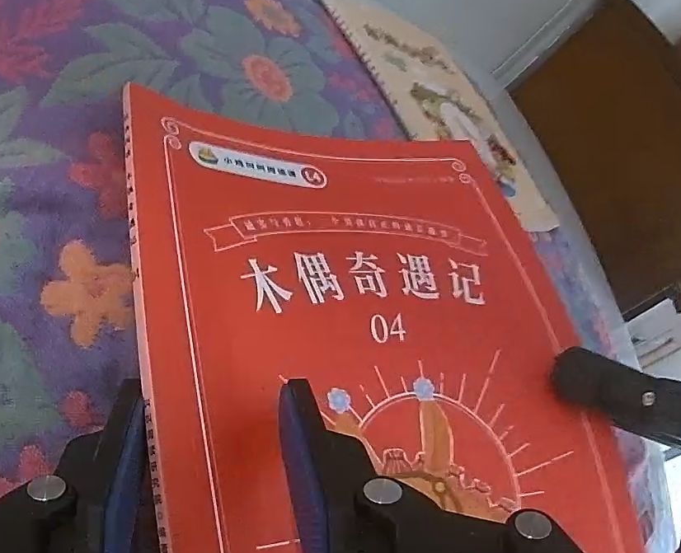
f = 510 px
Q: Depth to pixel (585, 209), please. Report lengths in millimeters.
A: 584 mm.
Q: Work out how far pixel (166, 324) is from the camera's viewpoint. Report lengths in millimeters.
A: 120 mm.
Q: Distance from pixel (451, 114) to pixel (166, 324)? Report lengths in millimeters.
A: 317 mm.
Q: how far pixel (561, 497) from pixel (575, 208)
Report lengths in millimeters.
A: 516 mm.
Q: Estimate how far from the lens pixel (147, 243) is. Report lengths in millimeters.
A: 131 mm.
Q: How far does the camera sit from pixel (561, 497)? Report lengths in millimeters.
A: 154 mm.
Q: What is the distance between the camera and pixel (103, 289)? Report lengths in millimeters.
A: 131 mm.
Q: depth from camera for pixel (451, 114)
Report lengths in millimeters.
A: 375 mm.
